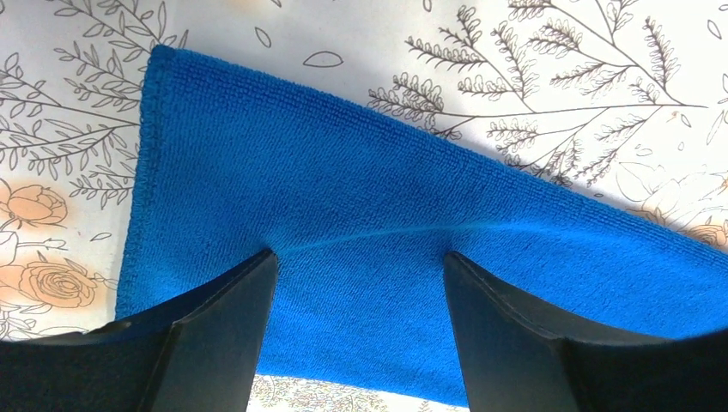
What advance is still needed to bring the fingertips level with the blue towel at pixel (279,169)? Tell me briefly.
Roughly 10mm.

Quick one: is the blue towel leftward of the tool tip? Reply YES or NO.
YES

